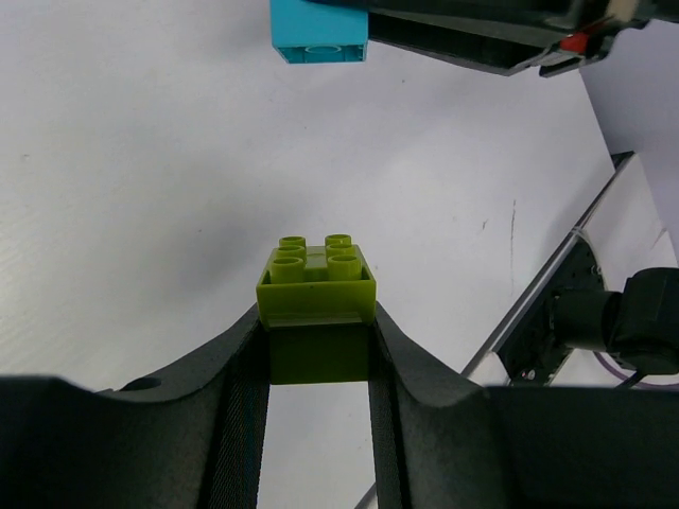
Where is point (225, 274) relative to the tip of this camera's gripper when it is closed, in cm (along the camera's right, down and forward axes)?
(-6.8, -0.7, 12.2)

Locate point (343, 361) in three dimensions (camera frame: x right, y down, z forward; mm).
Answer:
(2, 30, 121)

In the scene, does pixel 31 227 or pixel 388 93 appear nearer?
pixel 31 227

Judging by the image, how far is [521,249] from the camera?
0.44 m

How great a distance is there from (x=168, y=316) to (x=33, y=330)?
0.07 metres

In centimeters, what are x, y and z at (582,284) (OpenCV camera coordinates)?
(28.7, 3.2, 48.2)

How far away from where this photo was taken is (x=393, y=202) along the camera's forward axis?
1.142 ft

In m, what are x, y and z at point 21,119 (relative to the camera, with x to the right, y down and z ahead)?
(-0.166, -0.073, 0.216)

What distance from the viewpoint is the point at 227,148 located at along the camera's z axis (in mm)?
274

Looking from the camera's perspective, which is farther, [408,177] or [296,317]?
[408,177]

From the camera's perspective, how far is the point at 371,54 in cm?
34.0

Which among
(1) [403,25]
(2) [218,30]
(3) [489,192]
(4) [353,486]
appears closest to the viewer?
(1) [403,25]

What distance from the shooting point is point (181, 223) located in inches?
10.14

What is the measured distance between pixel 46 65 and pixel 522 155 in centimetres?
42.3

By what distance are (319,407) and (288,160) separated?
182 mm

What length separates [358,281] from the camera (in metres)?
0.11

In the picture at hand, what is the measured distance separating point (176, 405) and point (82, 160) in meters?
0.22

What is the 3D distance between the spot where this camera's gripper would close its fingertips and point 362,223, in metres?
0.19

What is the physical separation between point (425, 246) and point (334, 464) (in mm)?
193

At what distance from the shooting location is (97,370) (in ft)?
0.76

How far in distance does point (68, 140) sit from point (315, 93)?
16.7 cm

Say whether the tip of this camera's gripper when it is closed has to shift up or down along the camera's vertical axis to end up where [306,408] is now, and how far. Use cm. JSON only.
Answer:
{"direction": "down", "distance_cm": 9.2}

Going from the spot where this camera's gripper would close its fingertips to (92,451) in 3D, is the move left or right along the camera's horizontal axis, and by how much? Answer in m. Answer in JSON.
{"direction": "left", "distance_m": 0.019}

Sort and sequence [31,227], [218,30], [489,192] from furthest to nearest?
[489,192] → [218,30] → [31,227]

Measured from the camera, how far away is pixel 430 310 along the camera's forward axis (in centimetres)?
36.7

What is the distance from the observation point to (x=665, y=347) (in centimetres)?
33.3

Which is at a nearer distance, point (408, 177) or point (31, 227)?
point (31, 227)
